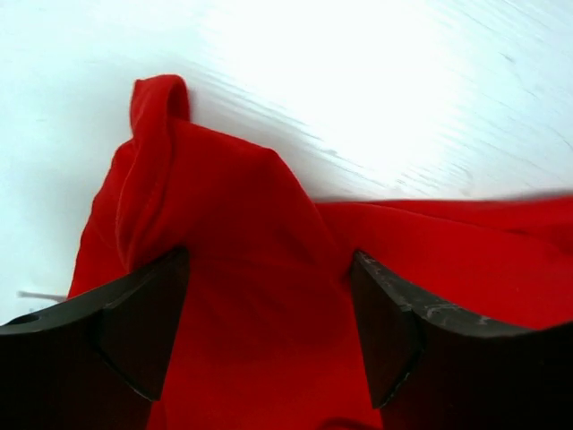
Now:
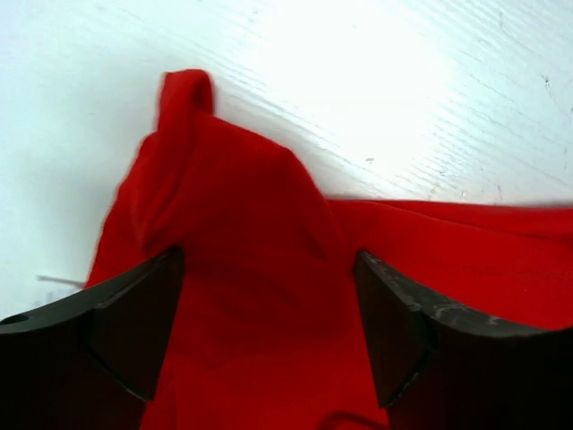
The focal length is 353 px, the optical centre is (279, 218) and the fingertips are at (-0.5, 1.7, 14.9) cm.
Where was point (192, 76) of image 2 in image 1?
[166, 82]
